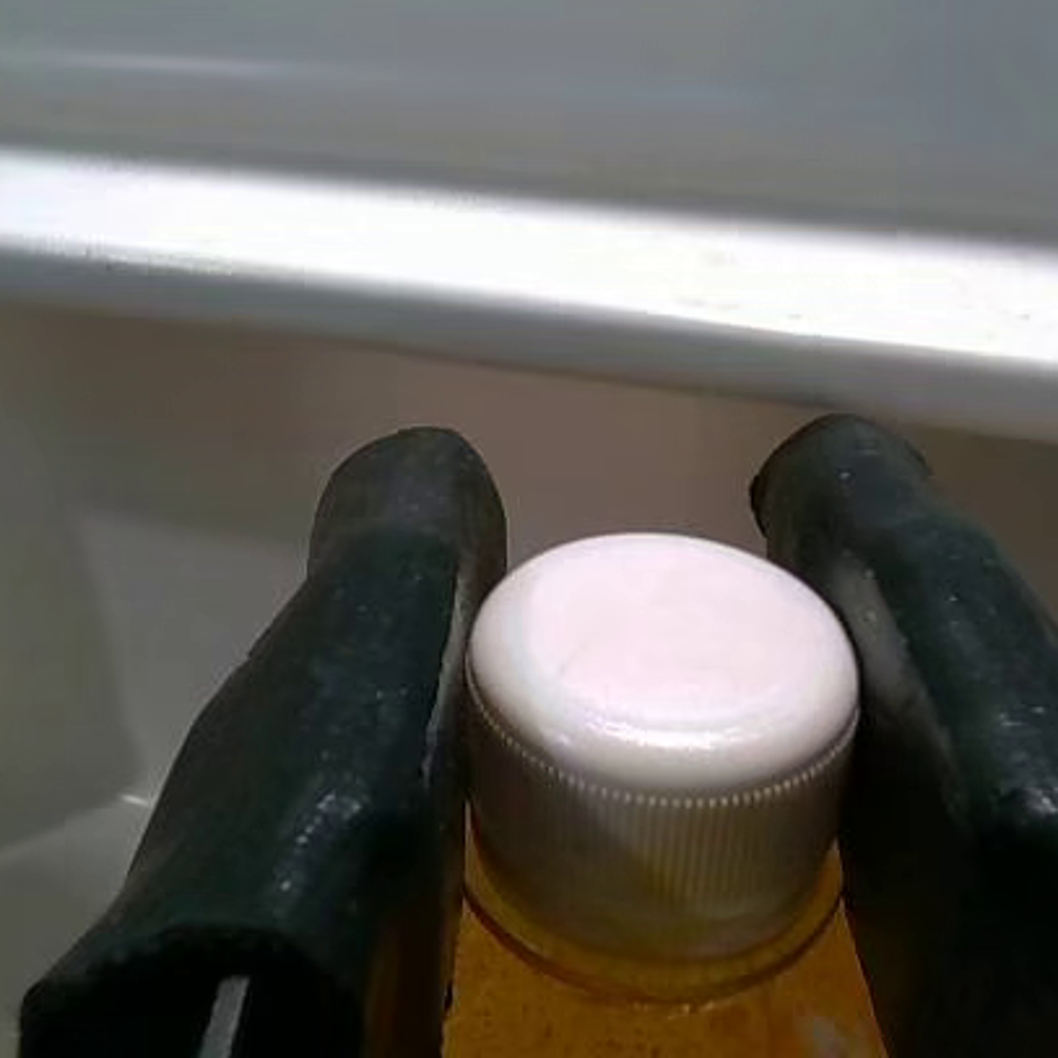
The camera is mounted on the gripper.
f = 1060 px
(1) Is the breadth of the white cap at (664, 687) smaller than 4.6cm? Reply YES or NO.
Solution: YES
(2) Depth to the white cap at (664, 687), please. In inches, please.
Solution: 2.6
